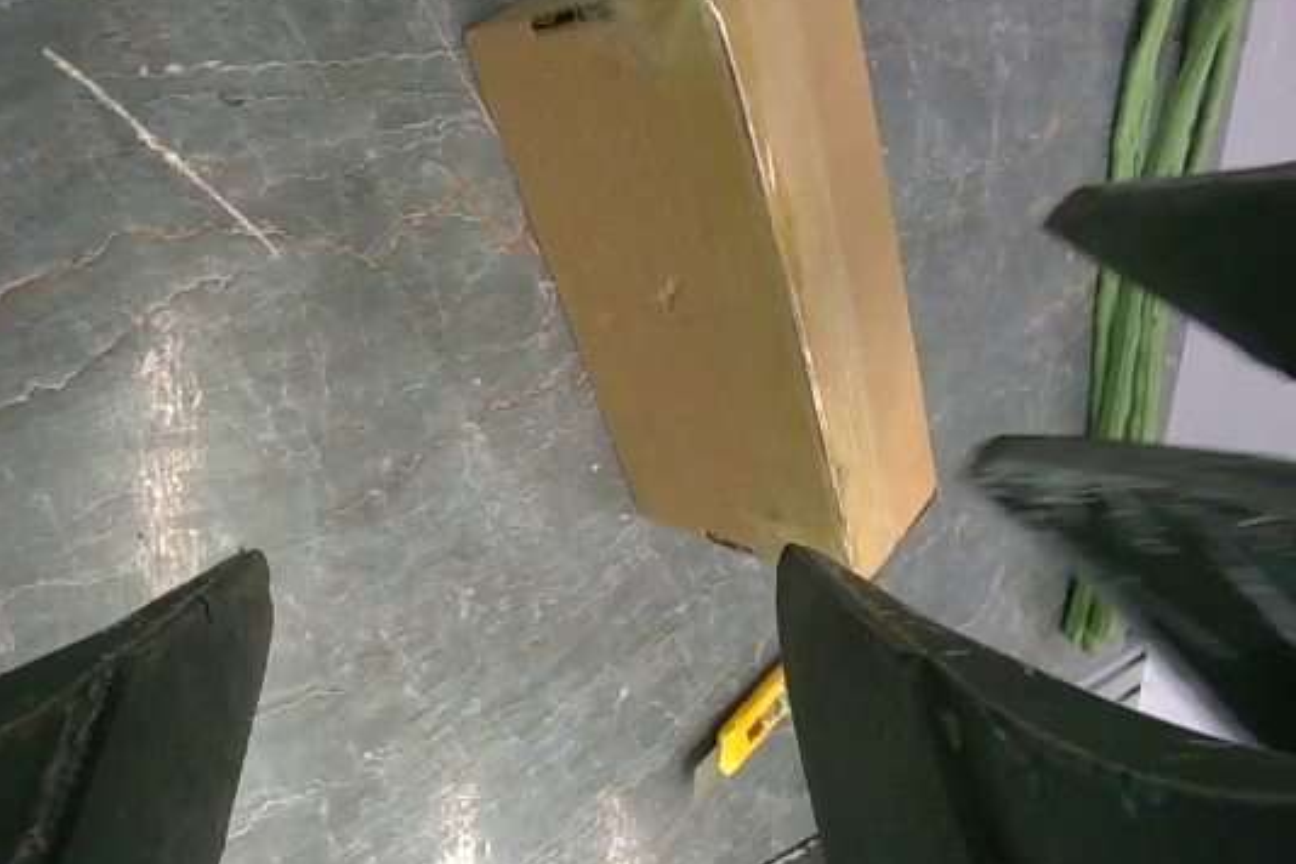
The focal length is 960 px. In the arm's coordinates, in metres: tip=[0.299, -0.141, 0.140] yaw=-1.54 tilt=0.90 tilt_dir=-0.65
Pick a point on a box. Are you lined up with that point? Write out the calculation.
Box: pixel (678, 98)
Where the gripper would land if lowered straight down: (215, 444)
Gap right in the picture ≈ 0.092 m
Gap up in the picture ≈ 0.084 m
Picture right, in the arm's axes = (cos(yaw), sin(yaw)) = (cos(-1.54), sin(-1.54)) = (0.031, -1.000)
Picture up, in the arm's axes = (-sin(yaw), cos(yaw)) = (1.000, 0.031)
Move = gap right · picture right + gap up · picture up = 0.092 · (0.031, -1.000) + 0.084 · (1.000, 0.031) = (0.087, -0.089) m
New position = tip + move = (0.299, -0.141) + (0.087, -0.089) = (0.386, -0.230) m
Length of the move = √(0.087² + (-0.089)²) = 0.124 m
Lined up (within 0.02 m)? 0.124 ≥ 0.02, so no
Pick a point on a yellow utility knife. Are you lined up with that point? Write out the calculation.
Yellow utility knife: pixel (765, 709)
Where the gripper would land if lowered straight down: (215, 444)
Gap right in the picture ≈ 0.236 m
Gap up in the picture ≈ -0.153 m
Picture right, in the arm's axes = (cos(yaw), sin(yaw)) = (cos(-1.54), sin(-1.54)) = (0.031, -1.000)
Picture up, in the arm's axes = (-sin(yaw), cos(yaw)) = (1.000, 0.031)
Move = gap right · picture right + gap up · picture up = 0.236 · (0.031, -1.000) + (-0.153) · (1.000, 0.031) = (-0.146, -0.241) m
New position = tip + move = (0.299, -0.141) + (-0.146, -0.241) = (0.153, -0.382) m
Length of the move = √((-0.146)² + (-0.241)²) = 0.282 m
Lined up (within 0.02 m)? 0.282 ≥ 0.02, so no
